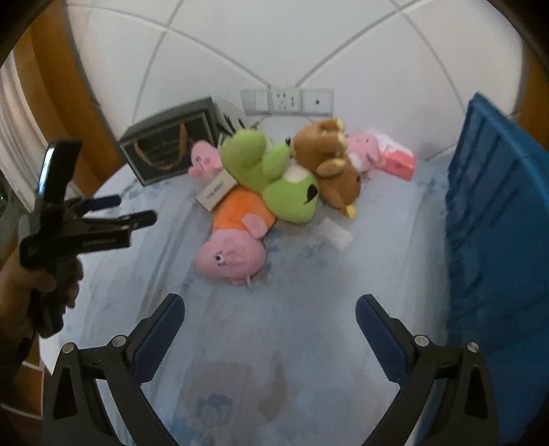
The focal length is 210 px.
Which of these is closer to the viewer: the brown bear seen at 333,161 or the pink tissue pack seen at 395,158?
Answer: the brown bear
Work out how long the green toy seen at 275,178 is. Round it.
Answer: approx. 19 centimeters
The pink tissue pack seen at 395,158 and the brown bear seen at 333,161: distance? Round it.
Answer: approx. 27 centimeters
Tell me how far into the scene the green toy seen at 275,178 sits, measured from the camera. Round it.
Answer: approx. 35 centimeters
